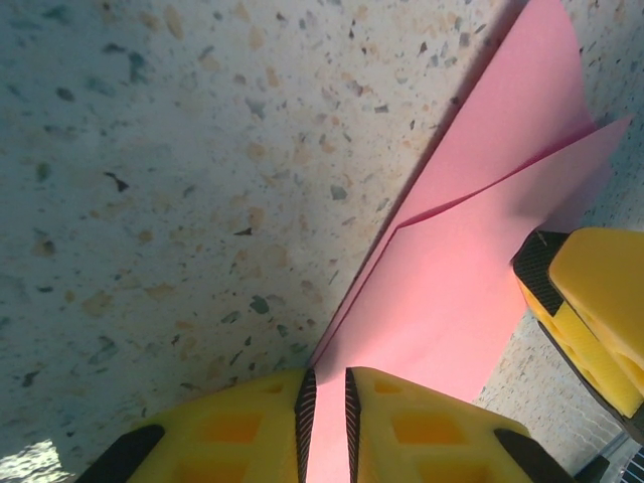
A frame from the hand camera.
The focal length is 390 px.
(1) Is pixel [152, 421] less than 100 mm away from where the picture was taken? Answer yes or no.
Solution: Yes
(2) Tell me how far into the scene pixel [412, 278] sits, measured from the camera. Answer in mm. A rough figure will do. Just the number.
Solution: 100
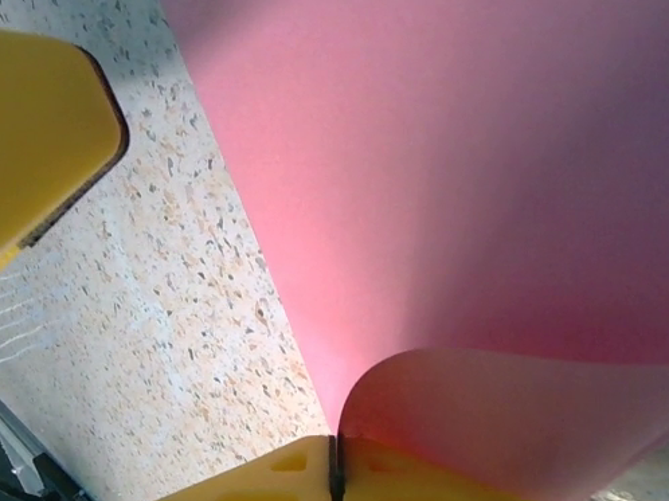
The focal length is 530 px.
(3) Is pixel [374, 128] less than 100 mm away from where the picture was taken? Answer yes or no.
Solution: Yes
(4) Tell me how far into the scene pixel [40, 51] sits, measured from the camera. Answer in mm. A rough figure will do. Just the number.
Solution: 62
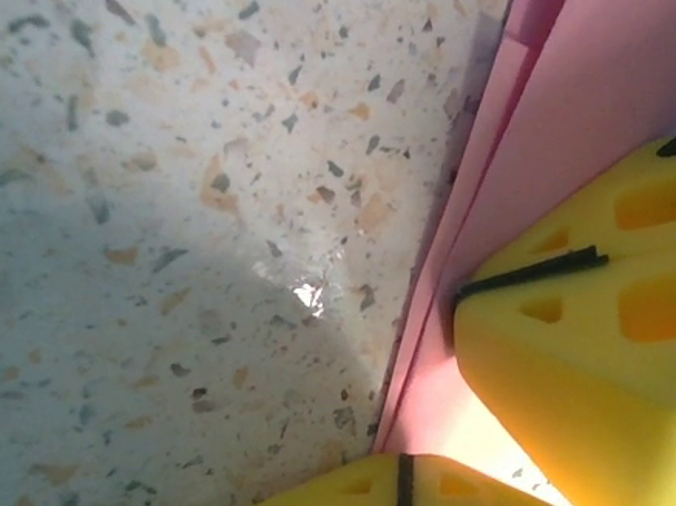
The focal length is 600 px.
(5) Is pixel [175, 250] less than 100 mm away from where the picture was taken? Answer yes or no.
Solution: Yes
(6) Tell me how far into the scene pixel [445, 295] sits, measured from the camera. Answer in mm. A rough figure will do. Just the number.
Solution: 87
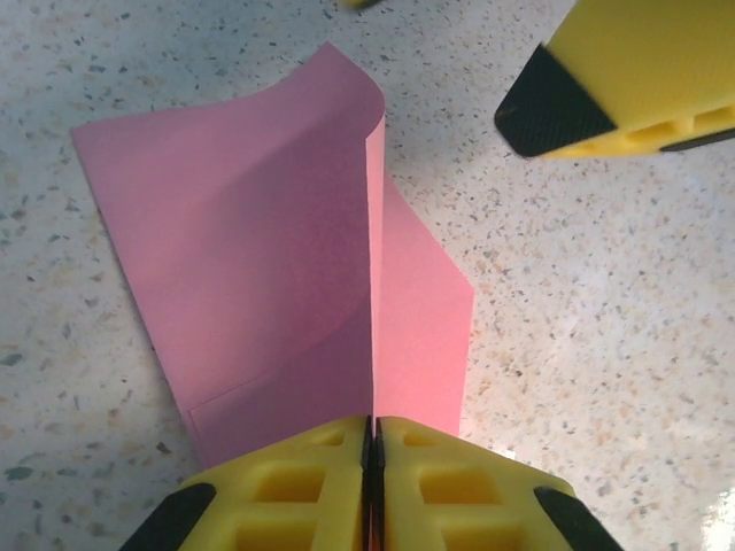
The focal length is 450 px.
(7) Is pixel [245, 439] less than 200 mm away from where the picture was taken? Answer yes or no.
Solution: Yes
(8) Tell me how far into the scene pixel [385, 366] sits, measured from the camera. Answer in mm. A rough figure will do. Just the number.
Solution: 135
